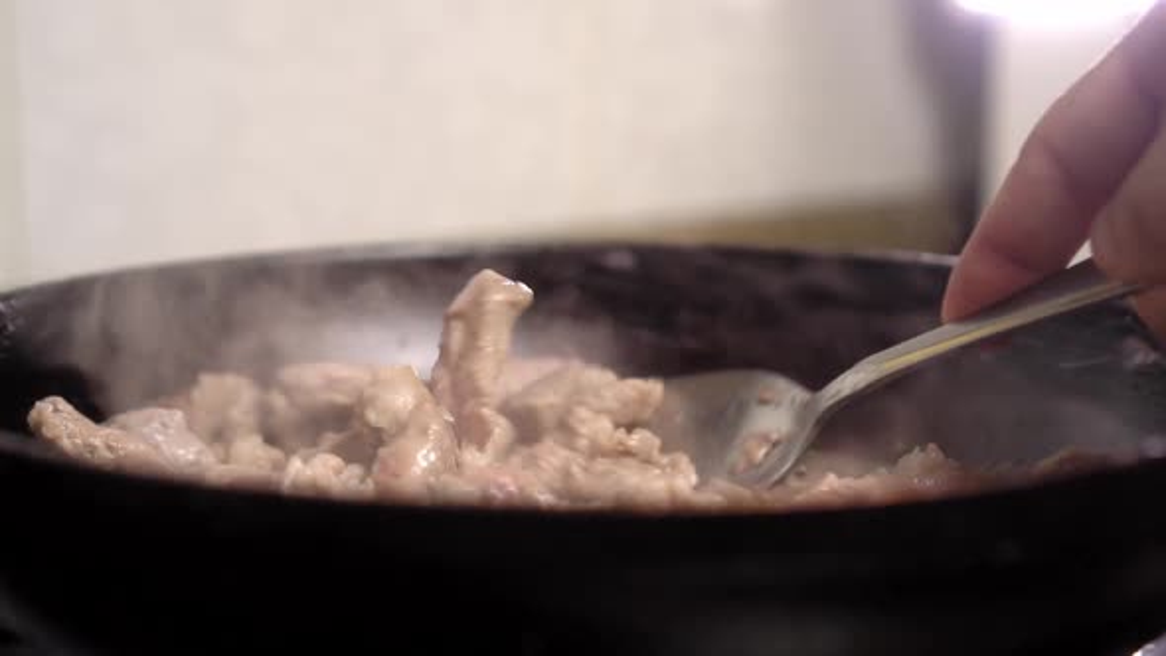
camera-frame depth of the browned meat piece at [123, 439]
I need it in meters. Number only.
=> 0.371
